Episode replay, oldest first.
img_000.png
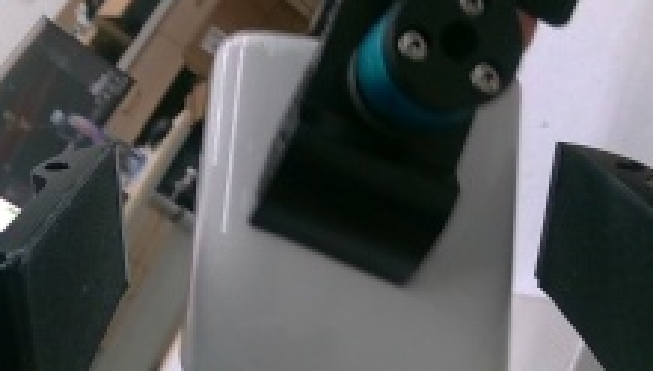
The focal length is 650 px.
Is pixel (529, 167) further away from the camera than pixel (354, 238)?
Yes.
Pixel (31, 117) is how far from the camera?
194.0 centimeters.
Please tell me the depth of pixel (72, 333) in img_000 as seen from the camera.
8.4 centimeters.
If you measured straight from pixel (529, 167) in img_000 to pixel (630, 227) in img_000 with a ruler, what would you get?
20.2 centimeters.
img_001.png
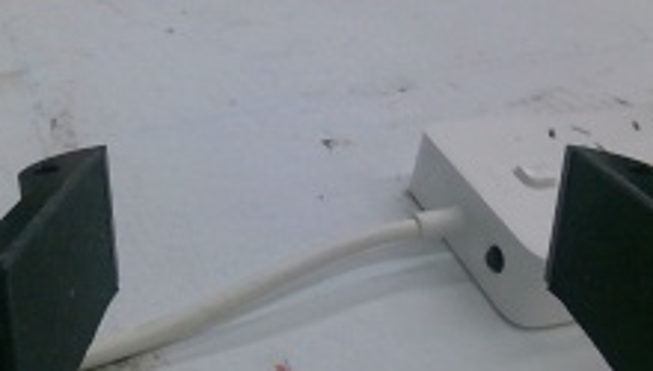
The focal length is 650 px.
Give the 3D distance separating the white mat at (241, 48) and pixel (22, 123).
14.1 centimeters.
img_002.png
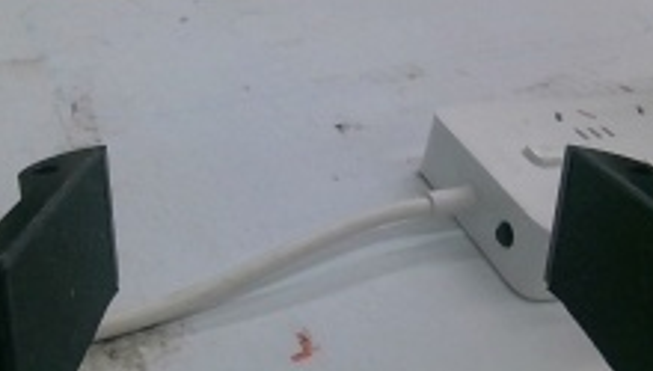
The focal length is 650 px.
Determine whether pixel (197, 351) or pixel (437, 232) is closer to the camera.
Pixel (197, 351).
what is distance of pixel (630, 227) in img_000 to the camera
8.9 centimeters.
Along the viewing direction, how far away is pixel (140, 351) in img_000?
189.6 centimeters.
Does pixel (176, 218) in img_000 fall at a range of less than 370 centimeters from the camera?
Yes.
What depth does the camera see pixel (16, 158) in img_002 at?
26.2 centimeters.
